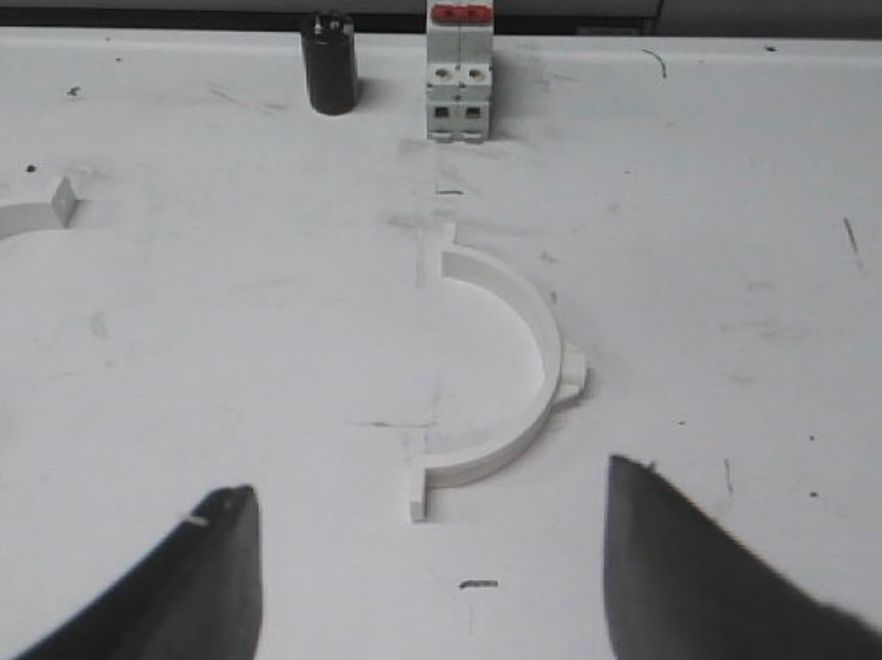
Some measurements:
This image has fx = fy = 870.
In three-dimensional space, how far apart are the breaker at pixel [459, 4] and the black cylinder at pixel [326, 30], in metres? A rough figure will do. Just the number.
0.07
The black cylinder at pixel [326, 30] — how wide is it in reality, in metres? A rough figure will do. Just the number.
0.03
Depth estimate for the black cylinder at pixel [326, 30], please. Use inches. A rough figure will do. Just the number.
19
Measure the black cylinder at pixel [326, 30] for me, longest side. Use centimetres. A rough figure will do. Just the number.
6
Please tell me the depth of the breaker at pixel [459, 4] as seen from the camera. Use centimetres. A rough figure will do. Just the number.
46
